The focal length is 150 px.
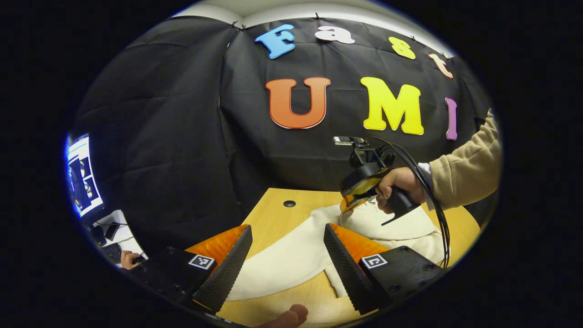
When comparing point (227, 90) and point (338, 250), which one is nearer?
point (338, 250)

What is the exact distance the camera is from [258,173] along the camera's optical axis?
76.4cm

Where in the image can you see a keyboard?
[113, 252]

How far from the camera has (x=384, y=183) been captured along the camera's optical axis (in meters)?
0.22

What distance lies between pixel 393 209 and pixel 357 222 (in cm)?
27.0

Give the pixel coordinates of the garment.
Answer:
(291, 255)

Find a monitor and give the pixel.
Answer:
(82, 175)

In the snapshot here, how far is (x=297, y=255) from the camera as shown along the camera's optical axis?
0.30 m

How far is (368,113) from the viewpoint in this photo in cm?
53.2

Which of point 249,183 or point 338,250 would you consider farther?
point 249,183

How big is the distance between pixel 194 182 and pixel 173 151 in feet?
0.66

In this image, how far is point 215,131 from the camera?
0.65 m

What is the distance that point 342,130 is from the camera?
586 millimetres

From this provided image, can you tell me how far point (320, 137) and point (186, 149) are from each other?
0.62 metres

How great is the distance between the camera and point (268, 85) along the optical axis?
0.60m

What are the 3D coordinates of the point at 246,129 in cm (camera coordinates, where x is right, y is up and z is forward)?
(-21.6, 21.3, 66.6)

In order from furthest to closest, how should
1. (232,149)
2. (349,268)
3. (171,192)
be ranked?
(232,149)
(171,192)
(349,268)

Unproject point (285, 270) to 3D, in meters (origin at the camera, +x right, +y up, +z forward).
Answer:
(-0.012, -0.266, 0.256)

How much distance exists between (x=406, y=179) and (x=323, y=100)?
0.53 m

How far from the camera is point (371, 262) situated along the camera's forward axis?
0.06m
